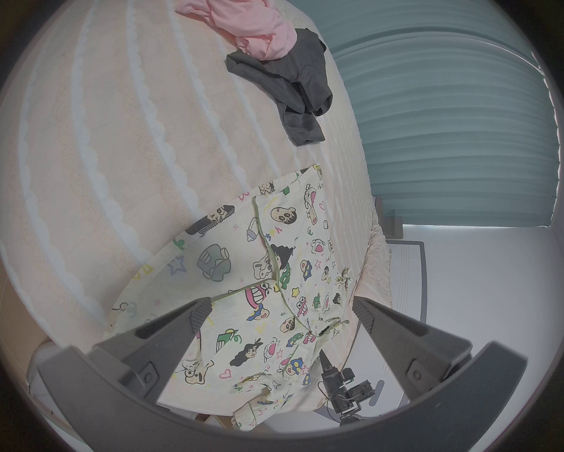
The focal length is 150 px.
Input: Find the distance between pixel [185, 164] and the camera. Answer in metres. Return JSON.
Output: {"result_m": 0.147}
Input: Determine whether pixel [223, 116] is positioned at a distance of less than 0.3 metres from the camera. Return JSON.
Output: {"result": true}
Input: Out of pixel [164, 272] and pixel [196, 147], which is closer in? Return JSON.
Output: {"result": "pixel [164, 272]"}
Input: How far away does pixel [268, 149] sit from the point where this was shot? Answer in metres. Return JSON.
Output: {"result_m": 0.243}
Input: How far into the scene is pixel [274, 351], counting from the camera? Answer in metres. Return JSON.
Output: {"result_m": 0.256}
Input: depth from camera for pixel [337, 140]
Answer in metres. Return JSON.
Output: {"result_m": 0.512}
